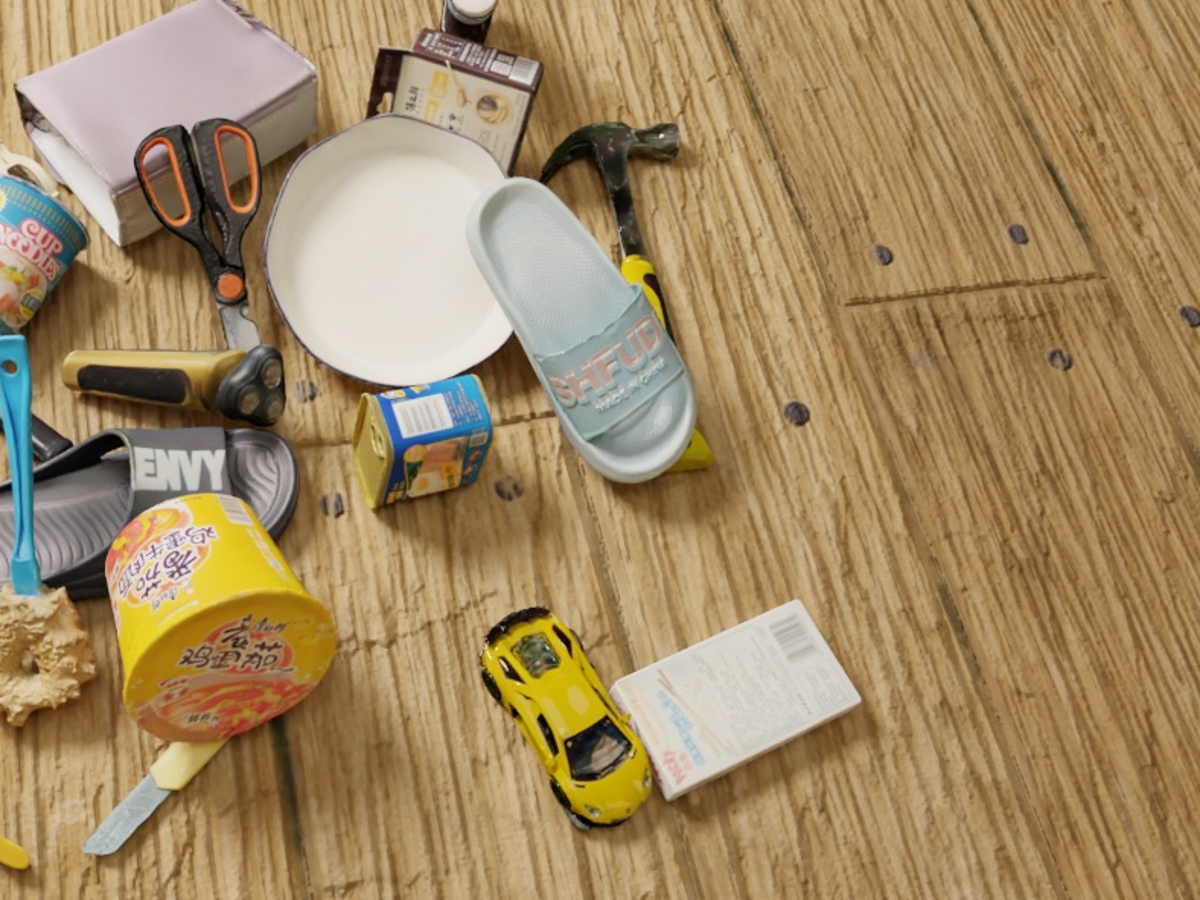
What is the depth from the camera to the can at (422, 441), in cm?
99.7
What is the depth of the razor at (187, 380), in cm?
101.4
